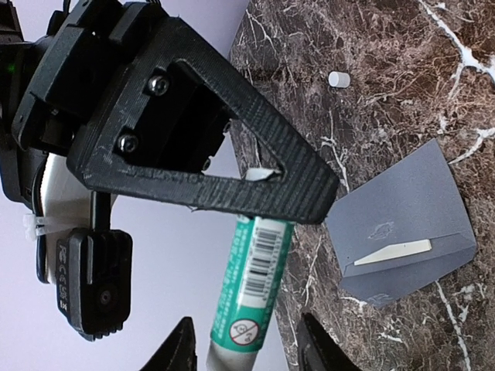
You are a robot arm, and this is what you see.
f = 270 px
> How far laterally do the gripper fingers have to travel to be aligned with the green-and-white glue stick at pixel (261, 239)?
Right: 0.4 cm
> How far laterally do the gripper fingers have to travel to be aligned with the envelope?
Right: 17.5 cm
> How far laterally do the gripper fingers have to travel to be aligned with the small white cap at pixel (337, 79)?
Right: 11.5 cm
